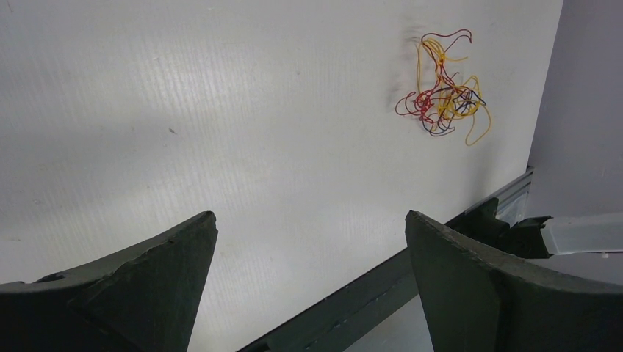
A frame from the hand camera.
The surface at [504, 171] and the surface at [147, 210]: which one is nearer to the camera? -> surface at [147, 210]
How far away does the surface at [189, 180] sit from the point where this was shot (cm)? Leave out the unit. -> 28.5
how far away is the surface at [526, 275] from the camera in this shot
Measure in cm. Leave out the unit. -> 7.3
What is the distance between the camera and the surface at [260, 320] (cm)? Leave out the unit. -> 39.3
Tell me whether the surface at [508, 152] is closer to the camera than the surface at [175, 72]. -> no
